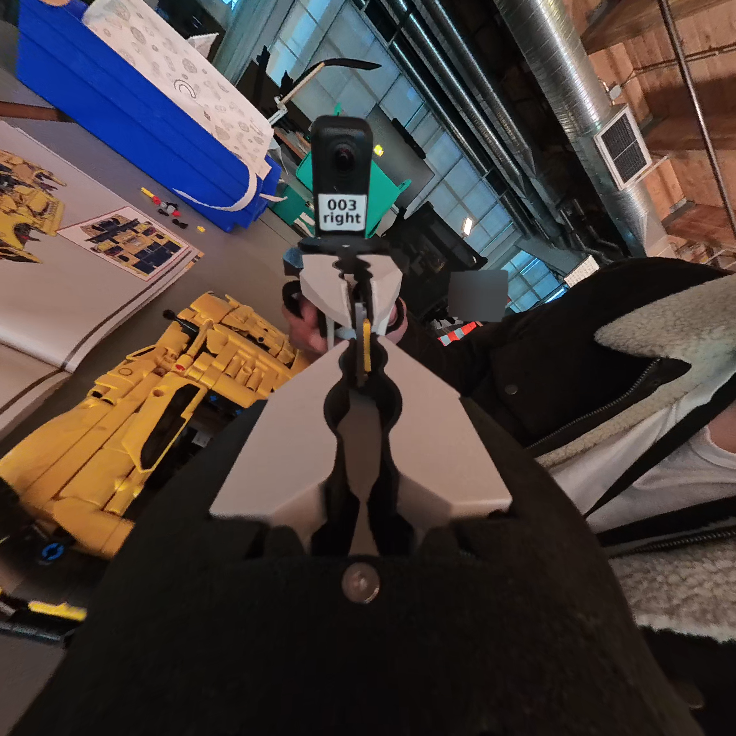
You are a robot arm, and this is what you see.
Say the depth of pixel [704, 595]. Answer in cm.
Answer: about 18.7 centimetres
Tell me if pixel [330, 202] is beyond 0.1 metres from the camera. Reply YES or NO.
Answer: YES
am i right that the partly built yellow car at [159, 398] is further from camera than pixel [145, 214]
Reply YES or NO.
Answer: NO
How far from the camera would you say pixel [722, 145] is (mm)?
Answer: about 2728 millimetres
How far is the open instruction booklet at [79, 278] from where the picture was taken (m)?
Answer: about 0.232 metres
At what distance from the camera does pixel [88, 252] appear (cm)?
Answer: about 26.2 centimetres
